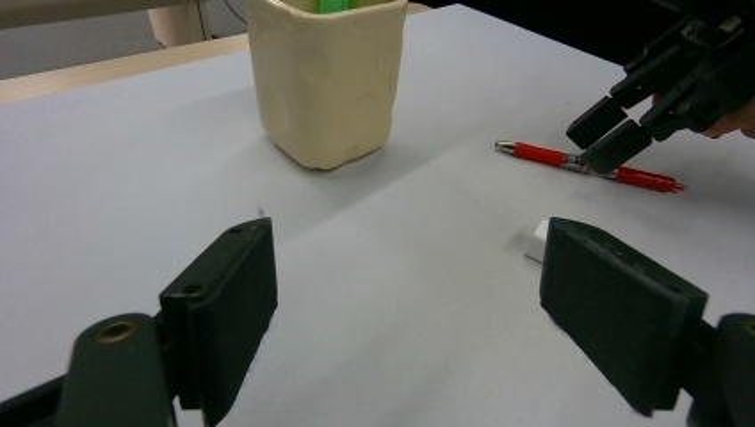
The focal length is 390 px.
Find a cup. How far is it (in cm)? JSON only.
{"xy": [324, 80], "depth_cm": 22.7}
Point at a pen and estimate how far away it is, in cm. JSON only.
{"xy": [543, 153], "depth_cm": 31.4}
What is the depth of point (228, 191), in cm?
26.4
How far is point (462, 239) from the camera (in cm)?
25.2
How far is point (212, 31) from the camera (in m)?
2.076
